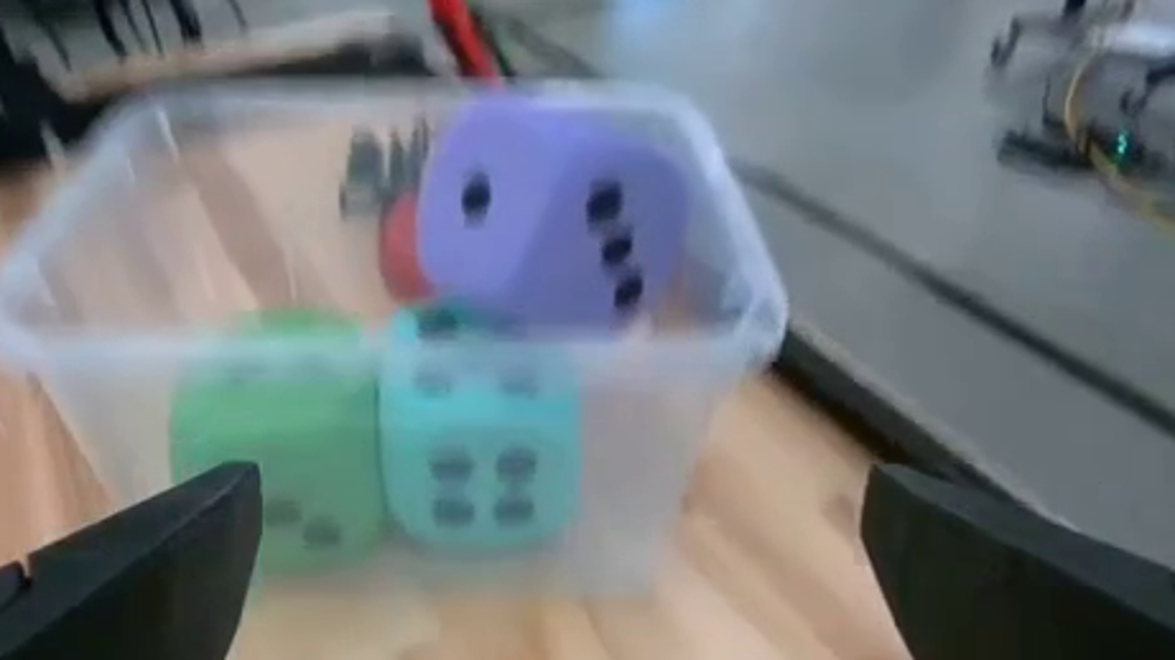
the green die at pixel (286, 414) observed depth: 10 inches
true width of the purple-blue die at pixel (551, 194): 4 inches
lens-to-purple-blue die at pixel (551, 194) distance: 11 inches
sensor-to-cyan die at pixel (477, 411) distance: 10 inches
